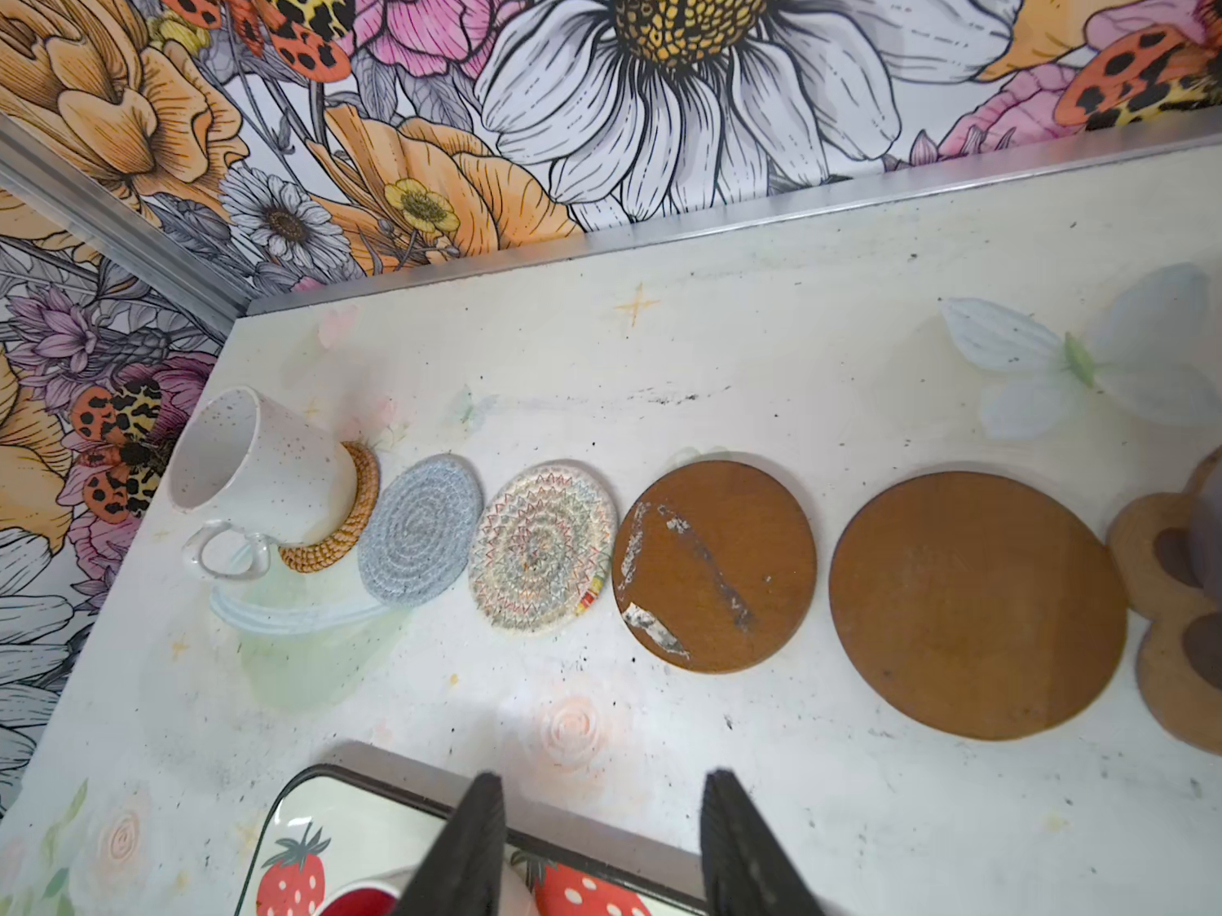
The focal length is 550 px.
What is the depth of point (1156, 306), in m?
0.26
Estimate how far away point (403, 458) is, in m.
0.44
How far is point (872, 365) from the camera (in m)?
0.31
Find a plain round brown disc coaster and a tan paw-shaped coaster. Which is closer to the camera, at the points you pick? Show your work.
Plain round brown disc coaster: pixel (977, 601), depth ~ 23.7 cm
Tan paw-shaped coaster: pixel (1163, 699), depth ~ 20.8 cm
Depths: 20.8 < 23.7
Closer: tan paw-shaped coaster
